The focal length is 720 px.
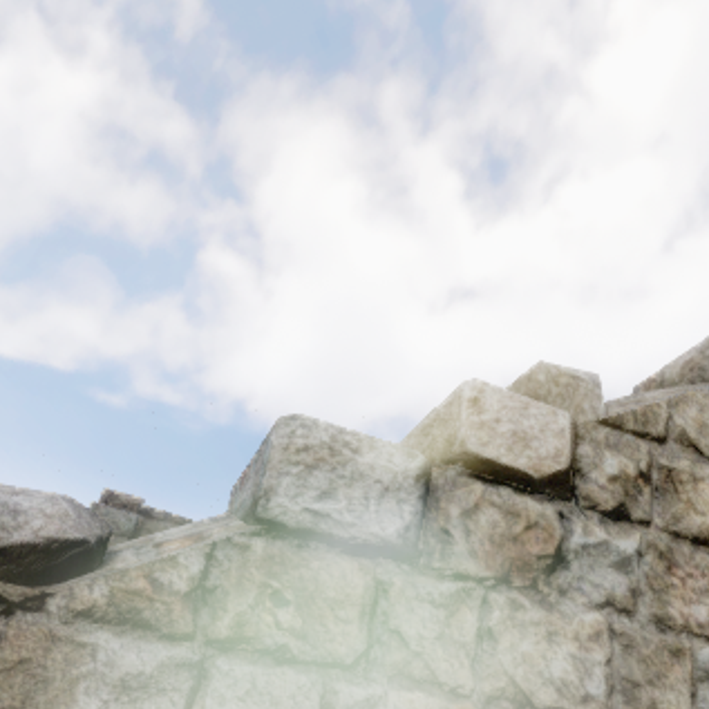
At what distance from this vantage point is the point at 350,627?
258cm

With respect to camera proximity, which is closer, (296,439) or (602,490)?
(296,439)

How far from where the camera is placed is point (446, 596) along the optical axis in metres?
2.78

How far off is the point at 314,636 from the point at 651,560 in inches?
68.3

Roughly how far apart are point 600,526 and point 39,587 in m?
2.38

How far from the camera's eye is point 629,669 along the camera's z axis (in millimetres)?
2922

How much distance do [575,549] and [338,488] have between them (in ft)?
3.85

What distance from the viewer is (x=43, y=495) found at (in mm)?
2700

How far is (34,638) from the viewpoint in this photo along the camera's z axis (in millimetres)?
2222

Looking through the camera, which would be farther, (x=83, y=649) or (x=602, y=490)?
(x=602, y=490)

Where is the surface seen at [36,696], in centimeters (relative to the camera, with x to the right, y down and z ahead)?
(-100, 109, 214)

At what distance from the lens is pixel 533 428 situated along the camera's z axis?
10.8ft

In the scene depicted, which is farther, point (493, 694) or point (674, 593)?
point (674, 593)

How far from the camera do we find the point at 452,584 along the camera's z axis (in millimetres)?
2815

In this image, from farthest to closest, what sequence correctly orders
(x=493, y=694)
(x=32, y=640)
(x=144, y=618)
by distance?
(x=493, y=694), (x=144, y=618), (x=32, y=640)

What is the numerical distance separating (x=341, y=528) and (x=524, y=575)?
2.86ft

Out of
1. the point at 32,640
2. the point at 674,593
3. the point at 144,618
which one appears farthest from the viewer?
the point at 674,593

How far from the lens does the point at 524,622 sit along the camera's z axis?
112 inches

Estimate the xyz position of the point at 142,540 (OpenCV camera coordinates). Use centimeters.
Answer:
(-93, 84, 311)

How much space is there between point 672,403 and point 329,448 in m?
2.01

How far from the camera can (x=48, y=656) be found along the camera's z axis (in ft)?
7.24

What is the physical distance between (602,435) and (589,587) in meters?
0.79

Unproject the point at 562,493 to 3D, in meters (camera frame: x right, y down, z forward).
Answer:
(0.97, 0.66, 3.20)
